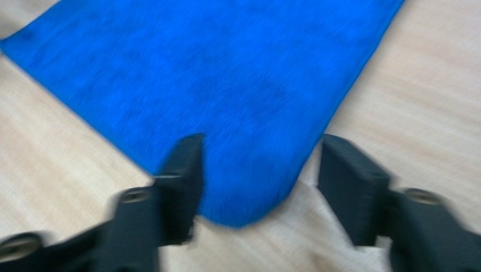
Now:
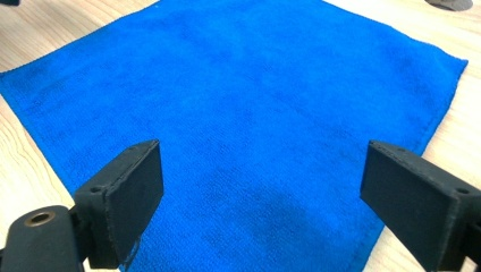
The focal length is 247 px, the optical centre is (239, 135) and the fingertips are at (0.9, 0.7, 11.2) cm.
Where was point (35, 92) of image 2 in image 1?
[35, 50]
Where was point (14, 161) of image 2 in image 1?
[31, 106]
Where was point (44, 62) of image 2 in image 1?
[36, 25]
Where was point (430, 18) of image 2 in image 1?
out of view
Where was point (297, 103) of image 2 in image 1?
[269, 13]
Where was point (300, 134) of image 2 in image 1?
[273, 37]
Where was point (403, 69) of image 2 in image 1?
out of view
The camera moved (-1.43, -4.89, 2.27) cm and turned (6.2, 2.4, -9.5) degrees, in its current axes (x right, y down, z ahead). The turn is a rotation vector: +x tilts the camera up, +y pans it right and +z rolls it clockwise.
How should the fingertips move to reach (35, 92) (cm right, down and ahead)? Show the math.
Same point in image 1: (35, 50)
Lens distortion: small
Corrected for the turn = (35, 50) rotated by (-6.2, -2.4, 9.5) degrees = (40, 44)
Parallax in y = 44 - 92 = -48 px
Pixels from centre = 44 - 135 = -91 px
Depth = (focal length * move down - pixels from centre * move ahead) / parallax = (247 * (-4.89) - (-91) * 2.27) / (-48) = (-1207.83 - (-206.57)) / (-48) = -1001.26 / (-48) = 20.9 cm
Right of the camera ≈ -17.5 cm
Down from the camera ≈ -3.7 cm
Offset = (right, down, depth) - fingertips = (-17.5, -3.7, 20.9) - (0.9, 0.7, 11.2) = (-18.4, -4.4, 9.7) cm
Between the fingers? no
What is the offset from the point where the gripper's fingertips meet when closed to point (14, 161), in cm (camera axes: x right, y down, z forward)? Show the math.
Same point in image 1: (31, 106)
Lens distortion: small
Corrected for the turn = (31, 106) rotated by (-6.2, -2.4, 9.5) degrees = (22, 97)
Parallax in y = 97 - 161 = -64 px
Pixels from centre = 97 - 135 = -38 px
Depth = (focal length * move down - pixels from centre * move ahead) / parallax = (247 * (-4.89) - (-38) * 2.27) / (-64) = (-1207.83 - (-86.26)) / (-64) = -1121.57 / (-64) = 17.5 cm
Right of the camera ≈ -16.1 cm
Down from the camera ≈ 1.8 cm
Offset = (right, down, depth) - fingertips = (-16.1, 1.8, 17.5) - (0.9, 0.7, 11.2) = (-17.0, 1.1, 6.3) cm
Between the fingers? no
